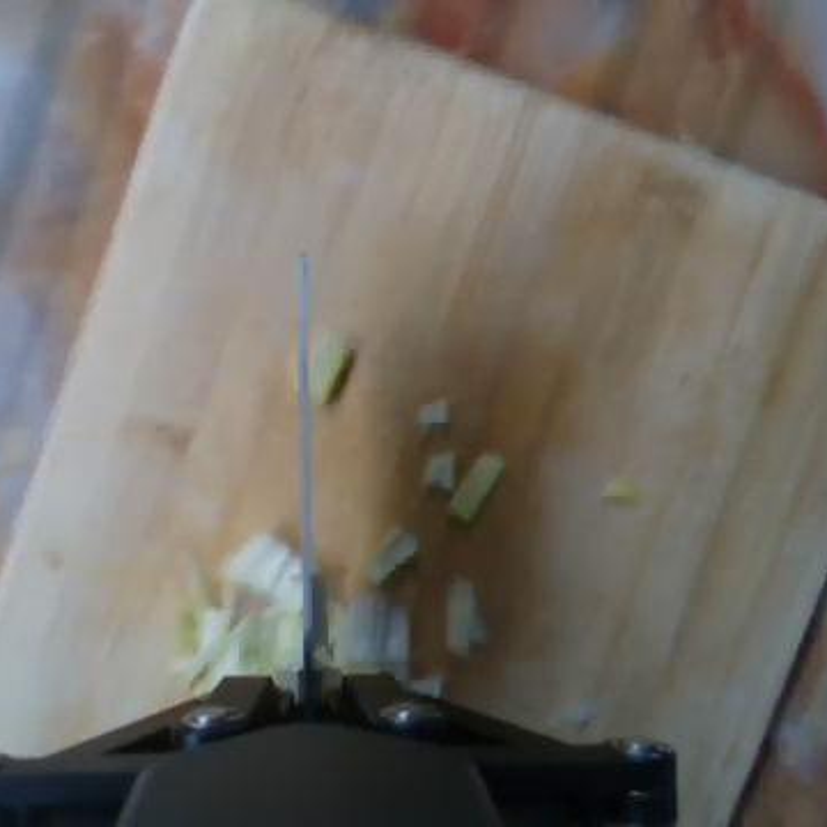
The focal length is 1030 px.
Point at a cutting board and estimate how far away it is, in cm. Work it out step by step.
Pixel: (651, 313)
Endpoints: (72, 363), (811, 609)
Size in pixels = √((811 - 72)² + (609 - 363)²) = 779 px
True size ≈ 23.5 cm
Distance from the camera = focal length · true size / size in pixels = 1030 · 23.5 / 779 = 31.1 cm
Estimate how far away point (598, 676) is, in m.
0.317
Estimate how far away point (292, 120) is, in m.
0.294
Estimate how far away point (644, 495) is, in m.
0.313
